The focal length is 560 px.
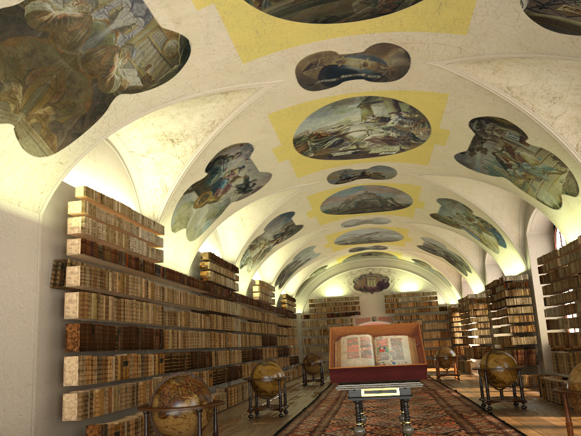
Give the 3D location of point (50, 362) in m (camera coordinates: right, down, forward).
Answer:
(-4.18, 2.52, 9.67)

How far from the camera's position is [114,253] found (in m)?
11.1

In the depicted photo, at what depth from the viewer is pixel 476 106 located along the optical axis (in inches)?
518

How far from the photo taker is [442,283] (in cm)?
3756

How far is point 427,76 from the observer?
12.3m

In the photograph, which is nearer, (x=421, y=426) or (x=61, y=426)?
(x=61, y=426)

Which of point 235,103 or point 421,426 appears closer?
point 421,426

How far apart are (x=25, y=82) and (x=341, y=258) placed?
99.2 ft

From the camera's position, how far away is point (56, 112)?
8994 millimetres

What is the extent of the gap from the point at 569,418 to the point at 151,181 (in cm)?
1023

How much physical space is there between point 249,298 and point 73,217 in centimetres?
1361

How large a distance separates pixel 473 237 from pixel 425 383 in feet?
21.1

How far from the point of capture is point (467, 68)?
1171 centimetres

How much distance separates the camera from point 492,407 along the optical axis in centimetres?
1402

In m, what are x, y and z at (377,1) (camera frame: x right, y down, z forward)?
(1.51, -3.73, 9.80)

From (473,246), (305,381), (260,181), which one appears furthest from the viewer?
(473,246)

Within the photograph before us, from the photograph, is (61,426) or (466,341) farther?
(466,341)

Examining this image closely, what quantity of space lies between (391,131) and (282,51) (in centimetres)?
559

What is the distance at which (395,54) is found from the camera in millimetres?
11562

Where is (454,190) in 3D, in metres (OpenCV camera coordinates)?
(5.75, -0.96, 19.78)

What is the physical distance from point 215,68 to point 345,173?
9.27 m

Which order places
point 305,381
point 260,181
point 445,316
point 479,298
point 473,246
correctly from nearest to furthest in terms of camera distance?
1. point 260,181
2. point 305,381
3. point 473,246
4. point 479,298
5. point 445,316

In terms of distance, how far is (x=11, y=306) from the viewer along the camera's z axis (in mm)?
8638
